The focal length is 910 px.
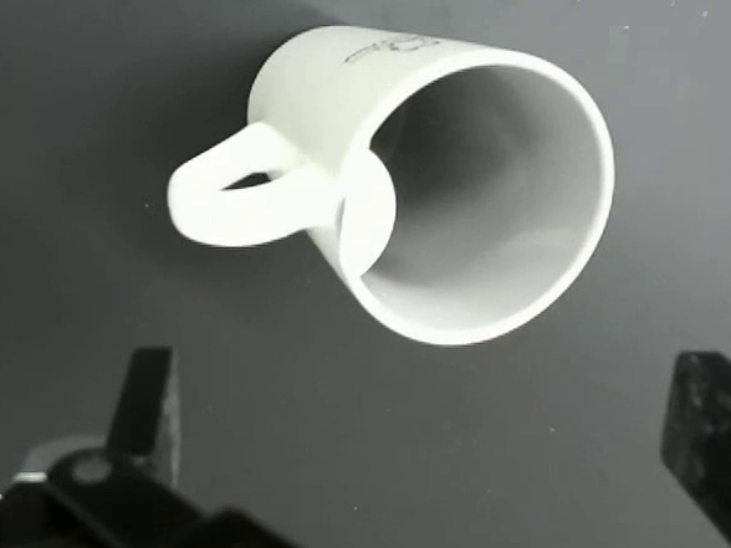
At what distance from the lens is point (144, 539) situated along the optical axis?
0.10 meters

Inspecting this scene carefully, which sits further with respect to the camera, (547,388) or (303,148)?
(547,388)

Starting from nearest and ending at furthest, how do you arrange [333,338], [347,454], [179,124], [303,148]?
[303,148] → [179,124] → [333,338] → [347,454]

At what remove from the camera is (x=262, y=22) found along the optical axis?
34.5cm

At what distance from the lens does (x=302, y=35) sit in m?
0.35

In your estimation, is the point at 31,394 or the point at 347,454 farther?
the point at 347,454

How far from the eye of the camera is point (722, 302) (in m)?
0.49

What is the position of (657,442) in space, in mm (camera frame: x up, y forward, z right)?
(-90, 508, 153)

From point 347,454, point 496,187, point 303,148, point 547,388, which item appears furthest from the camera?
point 547,388

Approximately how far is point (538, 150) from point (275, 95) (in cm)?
9.3

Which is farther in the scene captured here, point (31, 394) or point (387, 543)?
point (387, 543)

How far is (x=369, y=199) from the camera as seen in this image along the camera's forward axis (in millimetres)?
253

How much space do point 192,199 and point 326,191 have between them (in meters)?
0.04

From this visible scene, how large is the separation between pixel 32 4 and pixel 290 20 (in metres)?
0.10

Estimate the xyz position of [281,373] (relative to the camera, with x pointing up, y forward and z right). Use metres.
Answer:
(-0.045, 0.406, -0.038)

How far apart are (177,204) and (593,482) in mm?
324

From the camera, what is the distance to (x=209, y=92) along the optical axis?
1.140 ft

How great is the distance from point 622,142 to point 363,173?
21.1cm

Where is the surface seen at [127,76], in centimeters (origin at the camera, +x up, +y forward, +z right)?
(7.4, 33.3, -8.9)

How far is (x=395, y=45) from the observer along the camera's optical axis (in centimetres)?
27.4

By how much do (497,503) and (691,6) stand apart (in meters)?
0.26

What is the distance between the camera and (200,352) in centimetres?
38.7

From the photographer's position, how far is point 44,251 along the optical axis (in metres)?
0.34
